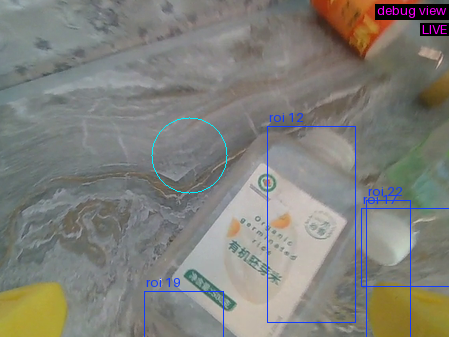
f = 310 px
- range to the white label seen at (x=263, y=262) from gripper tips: 7.9 cm.
